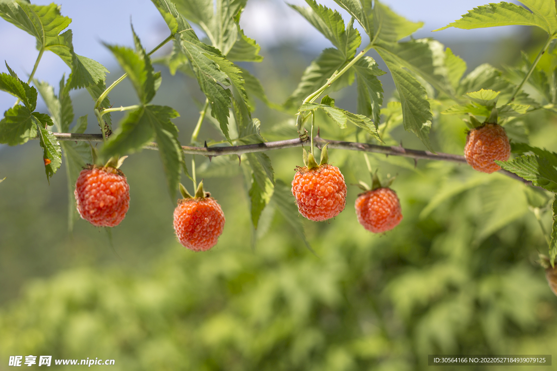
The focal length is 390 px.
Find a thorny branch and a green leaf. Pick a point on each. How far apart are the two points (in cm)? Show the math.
Thorny branch: at (297, 143), depth ≈ 11.3 cm
Green leaf: at (411, 100), depth ≈ 12.2 cm
Gap in the image plane ≈ 3.8 cm
Depth gap = 12.2 - 11.3 = 0.9 cm
Distance = √(gap in the image plane² + depth gap²) = √(3.8² + 0.9²) = 3.9 cm
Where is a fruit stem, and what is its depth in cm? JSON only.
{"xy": [337, 75], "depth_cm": 11.0}
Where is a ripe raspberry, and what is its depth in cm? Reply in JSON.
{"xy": [102, 195], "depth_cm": 10.7}
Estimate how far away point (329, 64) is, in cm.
14.2
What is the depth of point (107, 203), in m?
0.11
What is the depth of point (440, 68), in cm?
13.9
